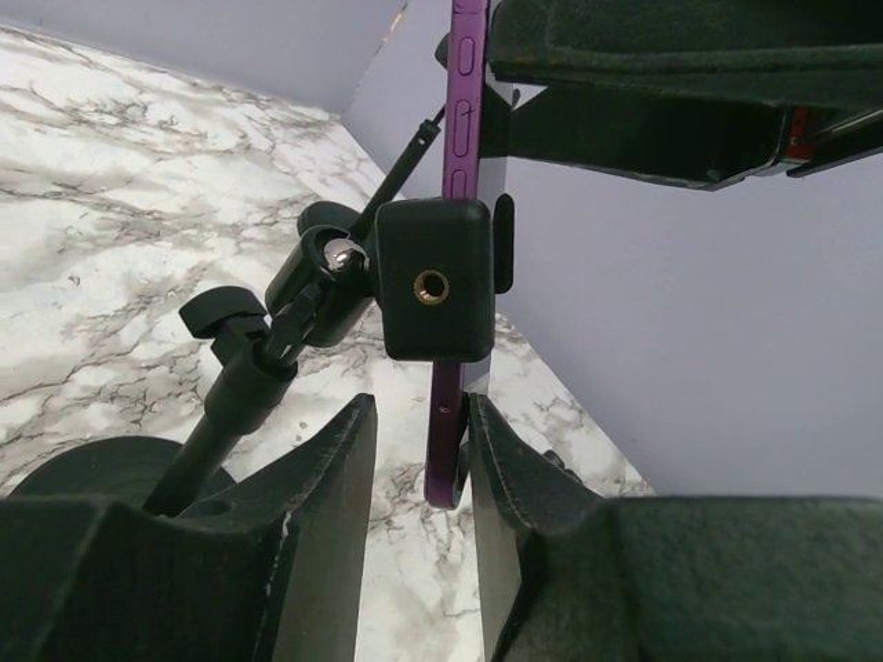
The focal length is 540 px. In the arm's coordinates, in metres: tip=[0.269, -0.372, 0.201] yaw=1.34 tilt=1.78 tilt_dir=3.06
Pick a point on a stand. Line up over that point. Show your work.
Stand: pixel (432, 283)
Where the gripper would land: (421, 406)
Offset right in the picture ≈ -0.022 m, after correcting for the viewing angle (in raw pixels, the point is right of the landing spot)
Offset up in the picture ≈ -0.006 m, after correcting for the viewing angle (in raw pixels, the point is above the landing spot)
Picture right, in the arm's axes = (cos(yaw), sin(yaw)) = (cos(1.34), sin(1.34)) = (0.229, 0.973)
Picture up, in the arm's axes = (-sin(yaw), cos(yaw)) = (-0.973, 0.229)
Move = offset right · picture right + offset up · picture up = -0.022 · (0.229, 0.973) + (-0.006) · (-0.973, 0.229) = (0.001, -0.023) m
Goal = tip + move = (0.269, -0.372) + (0.001, -0.023) = (0.270, -0.395) m
Length of the move = √(0.001² + (-0.023)²) = 0.023 m
Lined up before the move (within 0.02 m)? 0.023 ≥ 0.02, so no
